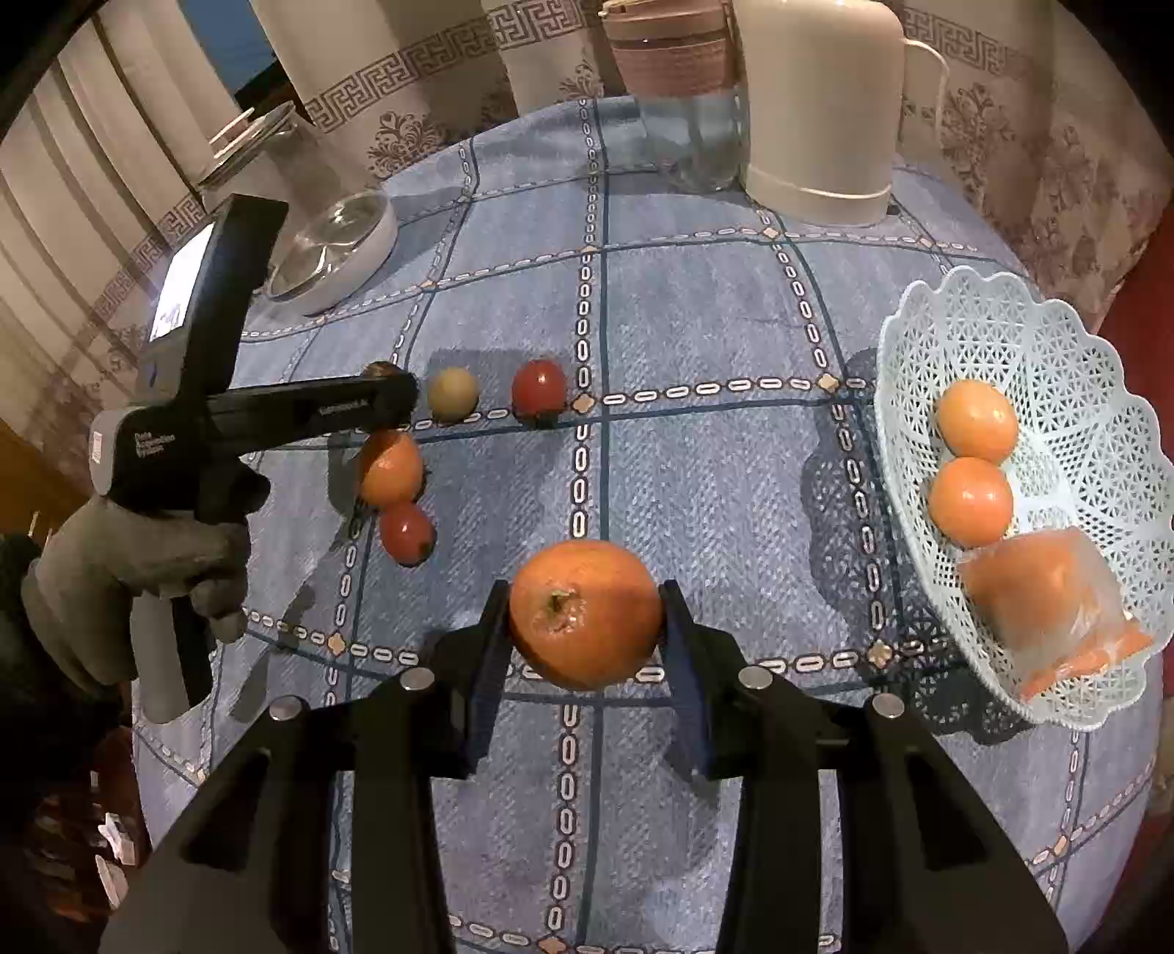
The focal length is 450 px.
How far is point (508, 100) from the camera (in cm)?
37.6
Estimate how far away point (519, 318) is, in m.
0.26
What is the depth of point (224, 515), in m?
0.14
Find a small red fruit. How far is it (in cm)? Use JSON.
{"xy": [406, 533], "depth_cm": 19.8}
